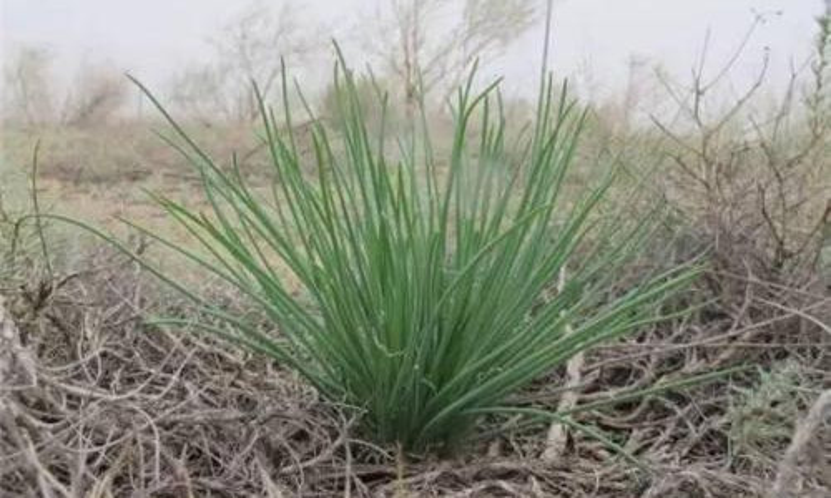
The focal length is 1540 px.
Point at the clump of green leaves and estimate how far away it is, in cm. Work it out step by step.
Pixel: (421, 259)
Opposite edges: (152, 234), (690, 279)
Size in the image = √((690 − 152)² + (279 − 234)²) = 540 px
Actual size ≈ 35.0 cm
Depth = focal length × actual size ÷ size in the image = 1540 × 35.0 ÷ 540 = 99.8 cm
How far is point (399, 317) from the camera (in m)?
0.975
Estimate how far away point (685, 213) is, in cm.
124.1
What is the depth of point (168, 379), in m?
1.047
